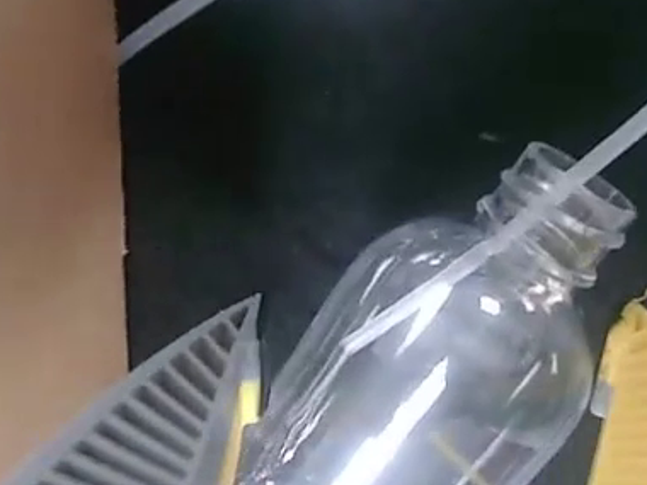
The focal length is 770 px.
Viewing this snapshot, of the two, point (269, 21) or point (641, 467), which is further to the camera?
point (269, 21)

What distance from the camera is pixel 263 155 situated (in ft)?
0.494

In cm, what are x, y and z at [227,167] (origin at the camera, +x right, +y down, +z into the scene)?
(-1.9, -1.5, 15.3)

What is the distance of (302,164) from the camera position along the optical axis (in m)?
0.149

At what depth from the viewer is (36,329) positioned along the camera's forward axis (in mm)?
126

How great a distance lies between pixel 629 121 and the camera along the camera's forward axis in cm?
13.0

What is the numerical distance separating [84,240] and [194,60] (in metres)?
0.040

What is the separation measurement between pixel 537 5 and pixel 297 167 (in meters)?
0.053

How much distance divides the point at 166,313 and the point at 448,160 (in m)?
0.070

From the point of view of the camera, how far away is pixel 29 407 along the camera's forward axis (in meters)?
0.127

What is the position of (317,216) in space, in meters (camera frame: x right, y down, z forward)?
(-0.001, -0.005, 0.151)

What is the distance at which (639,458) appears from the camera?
9.6 centimetres

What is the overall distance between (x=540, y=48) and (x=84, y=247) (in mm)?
88

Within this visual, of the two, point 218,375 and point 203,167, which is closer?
point 218,375

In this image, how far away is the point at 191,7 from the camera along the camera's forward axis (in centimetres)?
14.6

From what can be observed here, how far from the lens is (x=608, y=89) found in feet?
0.426

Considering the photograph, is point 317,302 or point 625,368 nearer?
point 625,368

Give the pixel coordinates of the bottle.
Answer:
(400, 445)
